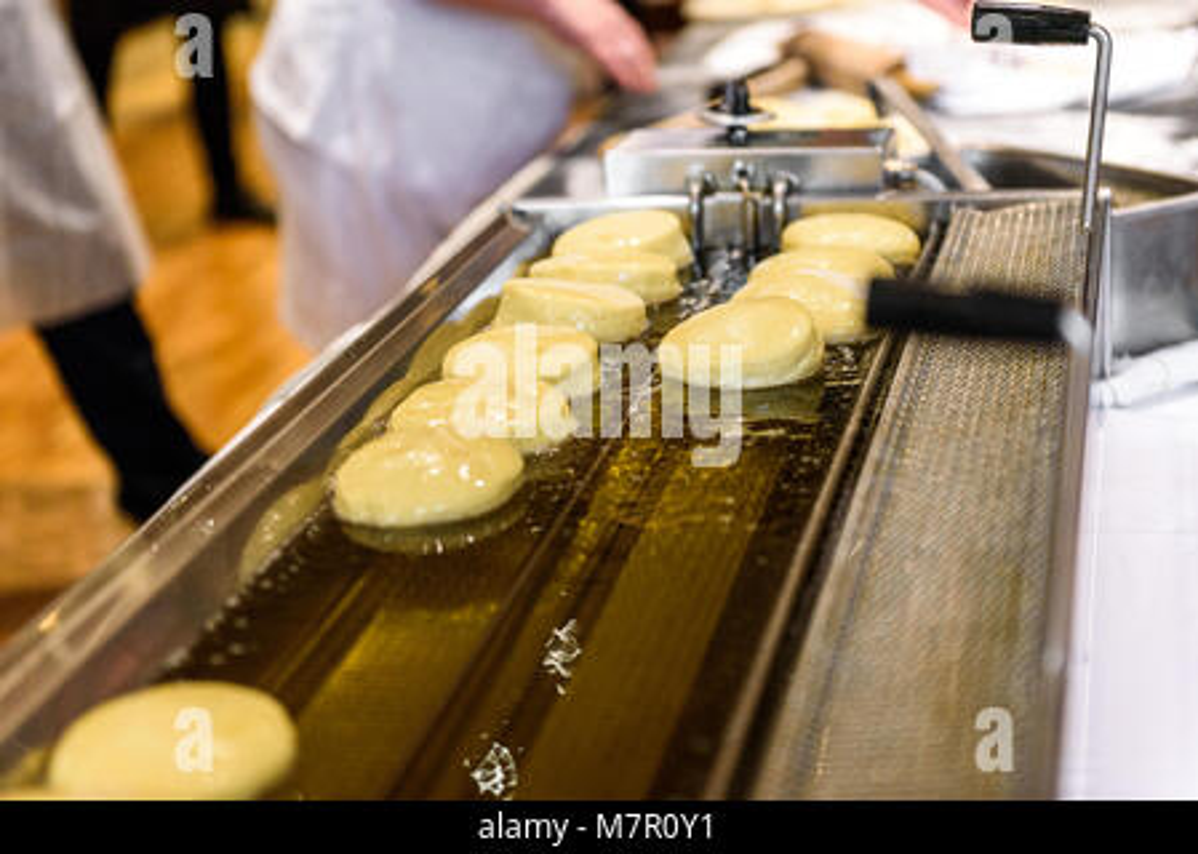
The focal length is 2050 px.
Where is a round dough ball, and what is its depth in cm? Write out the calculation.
Position in the image: (177, 748)
Opposite edges: (52, 759), (294, 735)
Size in pixels = √((294 − 52)² + (759 − 735)²) = 243 px
Real size ≈ 9.0 cm
Depth = focal length × real size / size in pixels = 2050 × 9.0 / 243 = 75.9 cm
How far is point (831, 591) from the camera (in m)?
0.80
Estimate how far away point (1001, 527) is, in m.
0.81
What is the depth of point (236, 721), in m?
0.76
